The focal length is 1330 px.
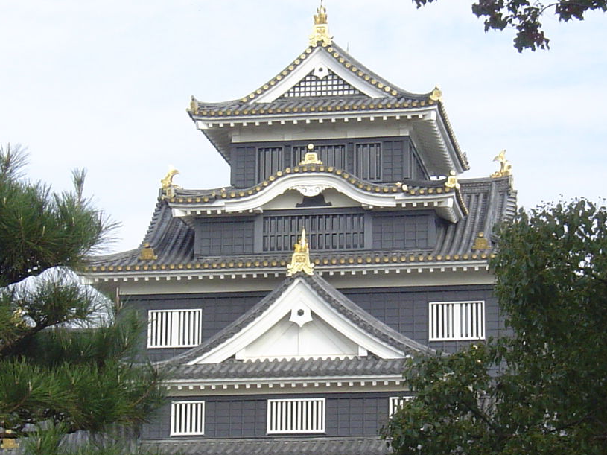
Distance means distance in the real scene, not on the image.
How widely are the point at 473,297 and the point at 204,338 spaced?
661 cm

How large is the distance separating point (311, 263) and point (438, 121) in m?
5.72

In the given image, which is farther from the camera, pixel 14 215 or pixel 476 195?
pixel 476 195

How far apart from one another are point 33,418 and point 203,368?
58.4ft

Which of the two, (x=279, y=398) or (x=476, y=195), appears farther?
(x=476, y=195)

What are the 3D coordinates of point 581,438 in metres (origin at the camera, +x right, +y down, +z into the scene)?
(2.87, 2.18, 13.63)

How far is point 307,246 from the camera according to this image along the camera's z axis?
30.7 meters

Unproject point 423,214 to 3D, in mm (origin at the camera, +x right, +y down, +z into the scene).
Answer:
(2891, -322, 31995)

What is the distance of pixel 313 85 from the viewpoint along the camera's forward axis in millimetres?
34026

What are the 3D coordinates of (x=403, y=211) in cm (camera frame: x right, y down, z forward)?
(240, -39, 3199)

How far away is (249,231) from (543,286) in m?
19.3

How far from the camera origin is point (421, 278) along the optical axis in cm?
3108

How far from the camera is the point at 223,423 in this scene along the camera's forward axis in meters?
29.6

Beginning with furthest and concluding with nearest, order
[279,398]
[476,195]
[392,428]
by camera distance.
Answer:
[476,195] → [279,398] → [392,428]

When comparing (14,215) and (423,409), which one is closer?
(14,215)

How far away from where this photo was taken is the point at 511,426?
14.4 meters

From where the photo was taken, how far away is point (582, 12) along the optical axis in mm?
13534

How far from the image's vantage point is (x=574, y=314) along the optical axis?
14101 millimetres

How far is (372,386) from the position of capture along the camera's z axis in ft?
93.3

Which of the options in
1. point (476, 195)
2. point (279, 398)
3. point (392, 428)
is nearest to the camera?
point (392, 428)

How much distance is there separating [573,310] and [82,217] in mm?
5297

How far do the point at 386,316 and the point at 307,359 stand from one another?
285 centimetres

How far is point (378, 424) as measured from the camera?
28.1m
